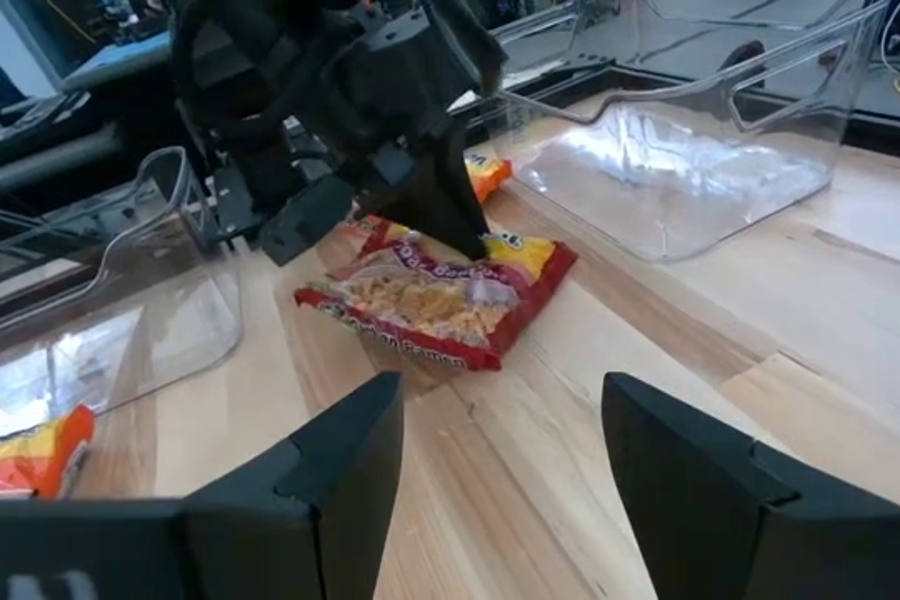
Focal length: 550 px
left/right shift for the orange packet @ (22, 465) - 24 centimeters to the left
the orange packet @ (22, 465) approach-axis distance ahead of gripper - 15 centimeters
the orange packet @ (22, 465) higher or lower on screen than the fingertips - lower
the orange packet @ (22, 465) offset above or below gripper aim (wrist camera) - 13 centimeters down
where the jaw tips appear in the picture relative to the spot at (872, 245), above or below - below
